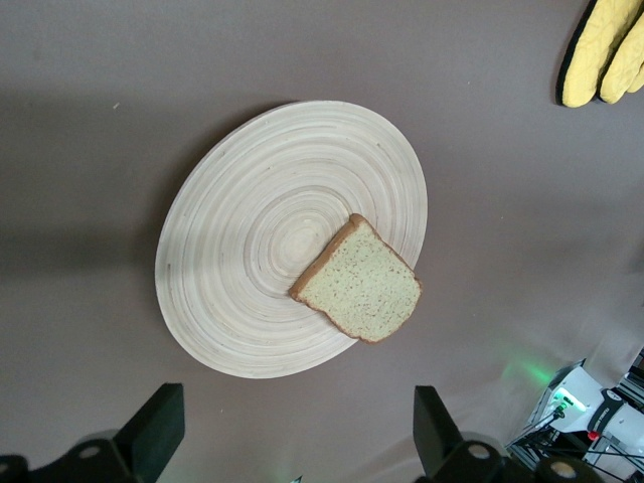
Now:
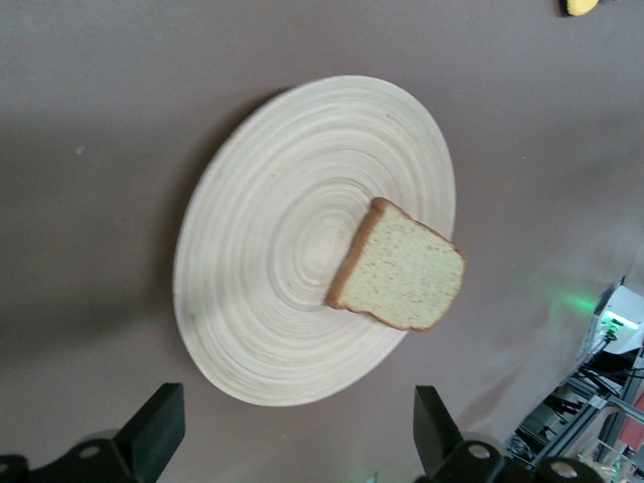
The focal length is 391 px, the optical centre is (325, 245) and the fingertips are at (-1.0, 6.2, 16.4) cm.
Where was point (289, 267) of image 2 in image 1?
[264, 252]
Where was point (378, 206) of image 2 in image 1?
[354, 221]
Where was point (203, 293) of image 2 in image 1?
[183, 250]
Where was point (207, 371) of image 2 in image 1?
[168, 319]
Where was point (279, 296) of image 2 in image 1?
[248, 275]
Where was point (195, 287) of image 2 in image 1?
[178, 242]
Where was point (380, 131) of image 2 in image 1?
[370, 157]
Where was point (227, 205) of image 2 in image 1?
[223, 182]
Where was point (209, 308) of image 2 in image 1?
[185, 265]
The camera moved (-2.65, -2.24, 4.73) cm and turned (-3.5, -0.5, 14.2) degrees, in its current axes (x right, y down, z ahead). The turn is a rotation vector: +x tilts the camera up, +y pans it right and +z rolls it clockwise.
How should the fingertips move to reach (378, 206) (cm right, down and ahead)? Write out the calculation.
Same point in image 1: (354, 221)
Lens distortion: small
Corrected for the turn = (354, 221) rotated by (3.5, 0.5, -14.2) degrees = (348, 190)
Disparity in x = 348 − 378 = -30 px
Pixels from centre = 348 − 325 = 23 px
Depth = (focal length × move right − pixels from centre × move ahead) ÷ disparity = (391 × (-2.65) − 23 × 4.73) ÷ (-30) = (-1036.15 − 108.79) ÷ (-30) = -1144.94 ÷ (-30) = 38.2 cm
Right of the camera = (x − centre x) × depth ÷ focal length = (378 − 325) × 38.2 ÷ 391 = 5.2 cm
Down from the camera = (y − centre y) × depth ÷ focal length = (206 − 245) × 38.2 ÷ 391 = -3.8 cm
From the fingertips = (right, down, depth) − fingertips = (5.2, -3.8, 38.2) − (-1.0, 6.2, 16.4) = (6.2, -10.0, 21.8) cm
Between the fingers? no
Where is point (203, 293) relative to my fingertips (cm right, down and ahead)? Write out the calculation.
Same point in image 1: (183, 250)
Lens distortion: small
Corrected for the turn = (183, 250) rotated by (3.5, 0.5, -14.2) degrees = (190, 260)
Disparity in y = 260 − 293 = -33 px
Pixels from centre = 260 − 245 = 15 px
Depth = (focal length × move down − pixels from centre × move ahead) ÷ disparity = (391 × (-2.24) − 15 × 4.73) ÷ (-33) = (-875.84 − 70.95) ÷ (-33) = -946.79 ÷ (-33) = 28.7 cm
Right of the camera = (x − centre x) × depth ÷ focal length = (203 − 325) × 28.7 ÷ 391 = -9.0 cm
Down from the camera = (y − centre y) × depth ÷ focal length = (293 − 245) × 28.7 ÷ 391 = 3.5 cm
From the fingertips = (right, down, depth) − fingertips = (-9.0, 3.5, 28.7) − (-1.0, 6.2, 16.4) = (-8.0, -2.7, 12.3) cm
Between the fingers? no
